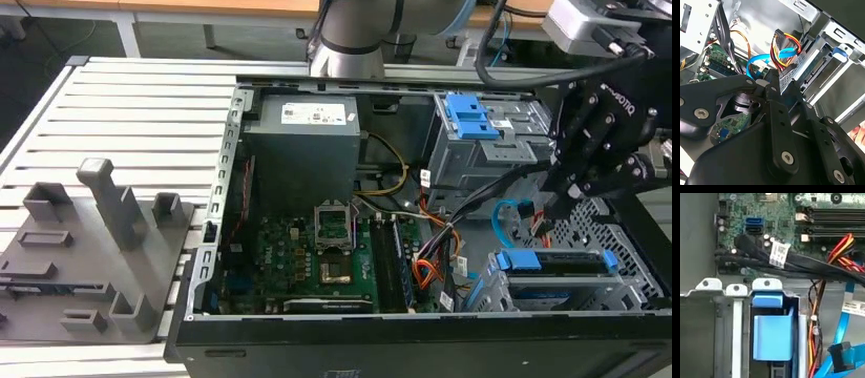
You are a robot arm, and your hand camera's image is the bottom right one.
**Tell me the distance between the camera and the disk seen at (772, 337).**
The camera is 198 mm from the disk seen at (772, 337).

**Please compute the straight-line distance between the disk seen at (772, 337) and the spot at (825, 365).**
Somewhere around 84 mm.

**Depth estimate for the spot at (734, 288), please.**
That's 203 mm.

